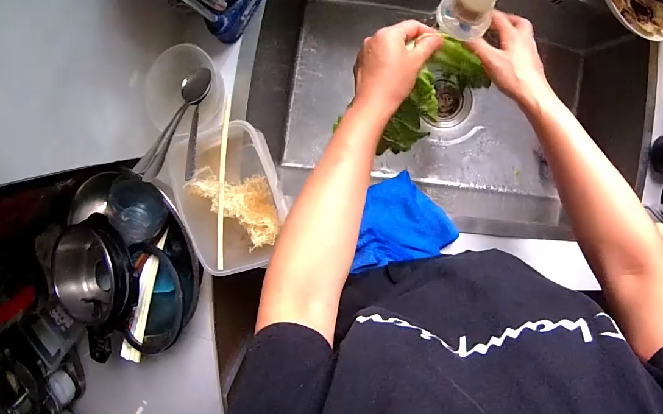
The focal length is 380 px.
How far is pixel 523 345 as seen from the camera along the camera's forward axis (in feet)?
0.729

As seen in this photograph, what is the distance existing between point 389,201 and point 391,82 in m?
0.172

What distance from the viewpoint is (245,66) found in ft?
1.524

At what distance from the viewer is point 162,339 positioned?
45.7 centimetres

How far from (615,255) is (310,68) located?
1.880ft

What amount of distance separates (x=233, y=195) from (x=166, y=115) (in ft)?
0.472

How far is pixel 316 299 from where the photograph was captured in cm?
32.0

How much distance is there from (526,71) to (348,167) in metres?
0.207

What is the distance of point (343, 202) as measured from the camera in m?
0.343

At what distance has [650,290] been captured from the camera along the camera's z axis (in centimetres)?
21.9

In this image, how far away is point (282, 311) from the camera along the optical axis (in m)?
0.302

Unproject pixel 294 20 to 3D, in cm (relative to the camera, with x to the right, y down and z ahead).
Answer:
(-8.1, -33.3, 62.1)

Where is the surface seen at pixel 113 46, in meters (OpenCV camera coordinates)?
(-0.285, -0.188, 0.382)

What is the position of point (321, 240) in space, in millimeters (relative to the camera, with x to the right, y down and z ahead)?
(-9, 29, 332)

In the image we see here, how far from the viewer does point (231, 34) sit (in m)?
0.441

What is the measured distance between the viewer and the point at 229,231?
516 millimetres
